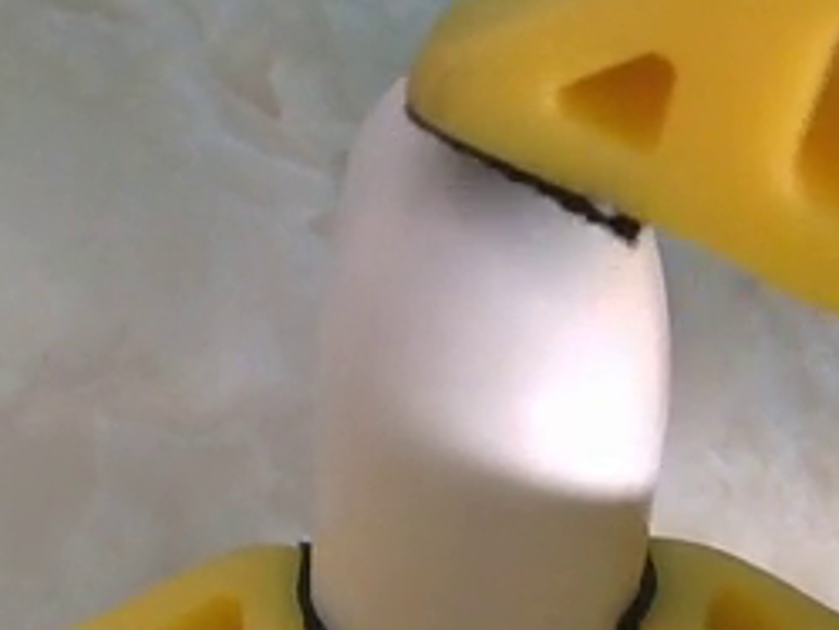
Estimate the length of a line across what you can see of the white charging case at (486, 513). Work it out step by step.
True size ≈ 1.9 cm
Edge pixels: (319, 507), (649, 520)
Size in the image = √((649 − 319)² + (520 − 507)²) = 330 px
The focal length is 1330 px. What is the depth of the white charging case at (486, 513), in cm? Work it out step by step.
Depth = focal length × true size / size in the image = 1330 × 1.9 / 330 = 7.7 cm
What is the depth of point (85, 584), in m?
0.151
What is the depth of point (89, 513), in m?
0.154
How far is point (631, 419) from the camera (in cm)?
7.5
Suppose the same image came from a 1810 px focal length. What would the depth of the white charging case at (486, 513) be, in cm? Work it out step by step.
Depth = focal length × true size / size in the image = 1810 × 1.9 / 330 = 10.4 cm
